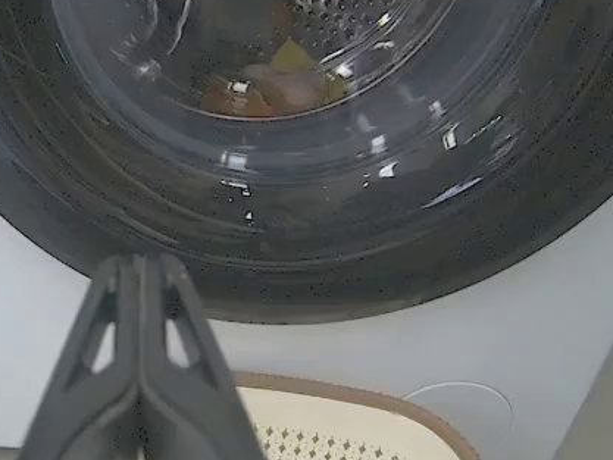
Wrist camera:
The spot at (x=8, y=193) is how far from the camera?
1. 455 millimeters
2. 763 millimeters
1
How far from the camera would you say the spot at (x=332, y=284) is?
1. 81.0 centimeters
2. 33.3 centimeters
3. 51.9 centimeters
3
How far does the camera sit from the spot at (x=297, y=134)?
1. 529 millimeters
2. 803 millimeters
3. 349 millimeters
1
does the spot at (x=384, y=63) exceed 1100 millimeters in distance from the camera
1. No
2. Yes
1
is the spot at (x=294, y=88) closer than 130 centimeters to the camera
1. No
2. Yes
2
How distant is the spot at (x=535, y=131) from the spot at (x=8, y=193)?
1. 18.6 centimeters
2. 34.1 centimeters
2
